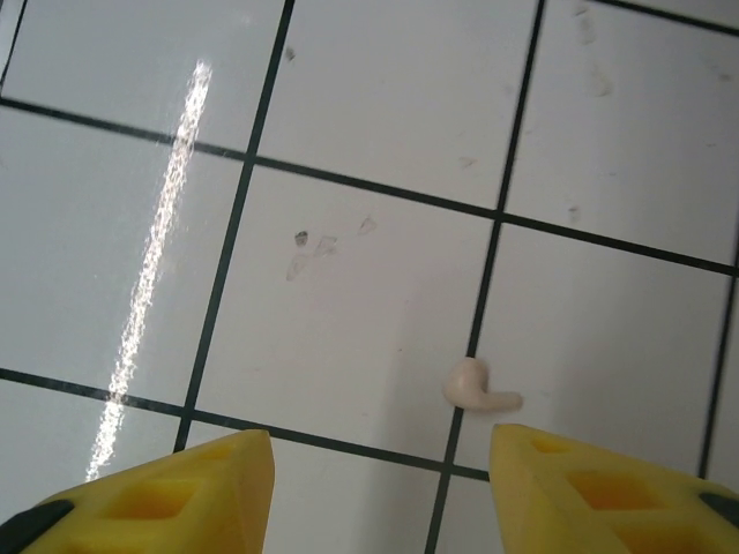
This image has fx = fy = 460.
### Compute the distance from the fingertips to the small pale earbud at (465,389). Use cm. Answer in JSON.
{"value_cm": 8.8}

